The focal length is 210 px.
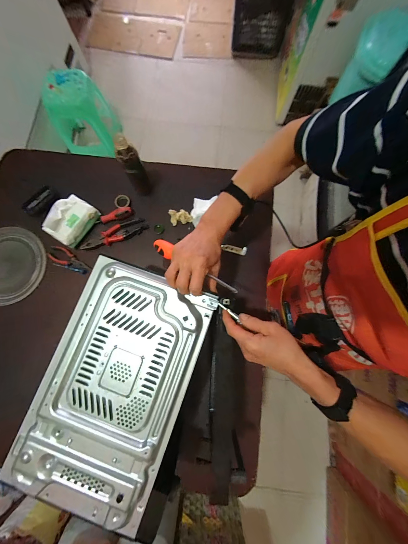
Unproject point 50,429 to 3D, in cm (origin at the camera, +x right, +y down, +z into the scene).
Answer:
(-27.4, 28.1, 37.4)

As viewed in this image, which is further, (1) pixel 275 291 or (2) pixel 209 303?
(1) pixel 275 291

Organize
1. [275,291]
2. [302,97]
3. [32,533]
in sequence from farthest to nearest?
1. [302,97]
2. [32,533]
3. [275,291]

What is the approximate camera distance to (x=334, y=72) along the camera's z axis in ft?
4.169

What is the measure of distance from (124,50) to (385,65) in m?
1.845

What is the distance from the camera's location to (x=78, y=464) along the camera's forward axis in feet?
1.193

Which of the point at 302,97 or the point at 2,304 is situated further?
the point at 302,97

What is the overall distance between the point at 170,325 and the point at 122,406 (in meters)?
0.162

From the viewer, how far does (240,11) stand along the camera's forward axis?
4.872 ft

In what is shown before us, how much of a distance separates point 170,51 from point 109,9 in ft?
2.152

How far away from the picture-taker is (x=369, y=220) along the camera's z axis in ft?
0.856

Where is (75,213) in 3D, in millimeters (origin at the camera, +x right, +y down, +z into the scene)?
(-379, -173, 620)

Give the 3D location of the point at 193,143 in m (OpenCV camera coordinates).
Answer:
(-0.086, -1.041, 1.698)

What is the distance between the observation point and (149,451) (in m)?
0.359

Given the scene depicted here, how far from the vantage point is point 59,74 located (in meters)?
1.136

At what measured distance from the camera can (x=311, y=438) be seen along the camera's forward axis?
1147 millimetres

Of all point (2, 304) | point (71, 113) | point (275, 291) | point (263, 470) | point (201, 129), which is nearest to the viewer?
point (275, 291)

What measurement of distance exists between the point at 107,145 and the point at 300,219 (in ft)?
4.532

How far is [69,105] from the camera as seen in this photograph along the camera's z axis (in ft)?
3.873

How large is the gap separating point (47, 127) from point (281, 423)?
7.343 feet

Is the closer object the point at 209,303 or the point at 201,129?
the point at 209,303

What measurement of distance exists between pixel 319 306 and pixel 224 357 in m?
0.346

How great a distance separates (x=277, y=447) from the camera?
1128 mm
